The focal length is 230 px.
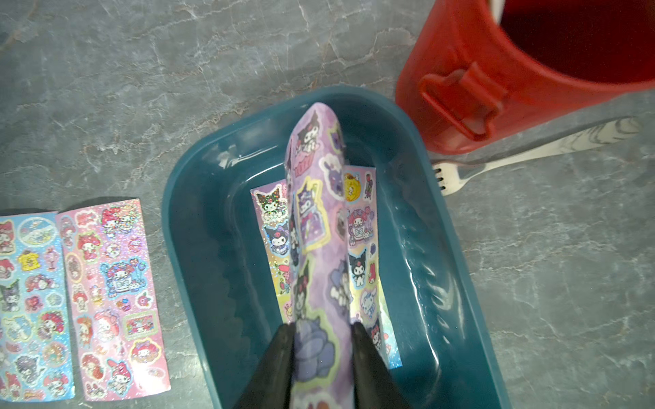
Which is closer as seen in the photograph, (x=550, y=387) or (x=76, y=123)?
(x=550, y=387)

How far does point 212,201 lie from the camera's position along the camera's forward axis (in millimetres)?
176

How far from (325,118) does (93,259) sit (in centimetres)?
25.6

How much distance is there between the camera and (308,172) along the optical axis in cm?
9.4

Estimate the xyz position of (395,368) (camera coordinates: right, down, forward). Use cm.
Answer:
(6.3, 13.0, 19.3)

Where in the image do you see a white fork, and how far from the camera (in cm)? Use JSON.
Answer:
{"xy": [497, 162], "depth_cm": 18.6}

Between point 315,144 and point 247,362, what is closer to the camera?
point 315,144

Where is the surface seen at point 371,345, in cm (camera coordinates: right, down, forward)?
(1.7, 4.5, 7.8)

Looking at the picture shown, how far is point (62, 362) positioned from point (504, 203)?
0.428 meters

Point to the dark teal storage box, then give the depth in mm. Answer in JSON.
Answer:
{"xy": [198, 270], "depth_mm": 155}

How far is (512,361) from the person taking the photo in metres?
0.189

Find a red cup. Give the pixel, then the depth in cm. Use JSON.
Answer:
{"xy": [497, 70], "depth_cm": 8.9}

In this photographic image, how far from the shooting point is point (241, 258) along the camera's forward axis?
198 mm

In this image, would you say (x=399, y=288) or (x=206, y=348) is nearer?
(x=206, y=348)

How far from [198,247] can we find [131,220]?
10.8cm

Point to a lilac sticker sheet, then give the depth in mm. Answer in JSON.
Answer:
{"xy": [319, 227], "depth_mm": 87}

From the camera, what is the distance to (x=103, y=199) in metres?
0.219

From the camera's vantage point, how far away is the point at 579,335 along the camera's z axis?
18.5 cm

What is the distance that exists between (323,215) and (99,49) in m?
0.285

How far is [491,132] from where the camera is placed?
115 mm

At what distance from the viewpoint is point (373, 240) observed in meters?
0.188
